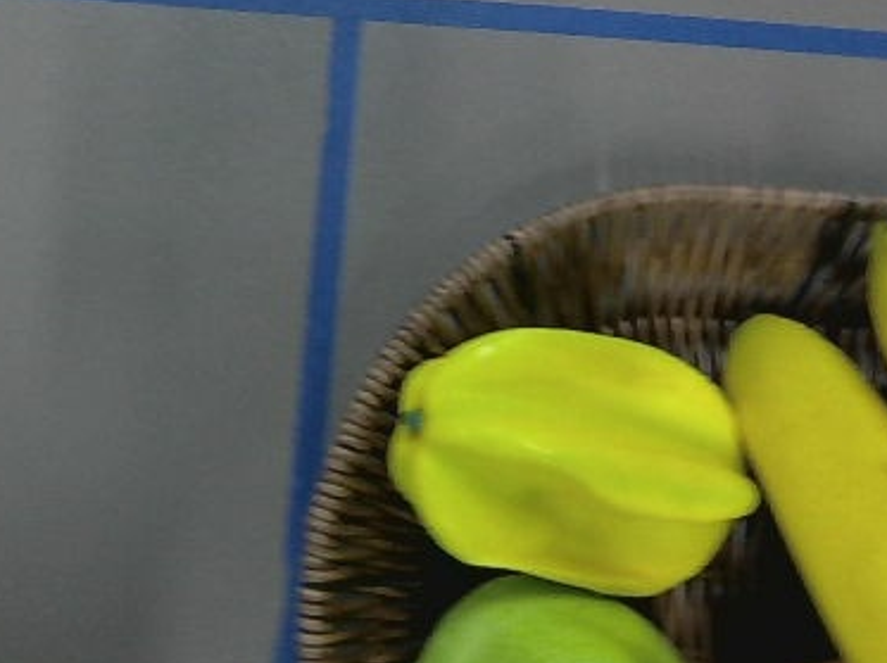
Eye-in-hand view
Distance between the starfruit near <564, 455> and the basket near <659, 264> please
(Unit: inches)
around 3 in
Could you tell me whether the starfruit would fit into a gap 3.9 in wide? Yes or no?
yes
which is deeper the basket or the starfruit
the basket
